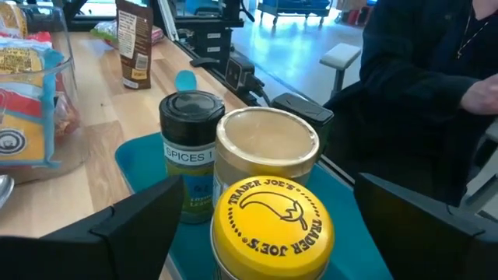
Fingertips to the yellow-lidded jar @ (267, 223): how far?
That's about 20 millimetres.

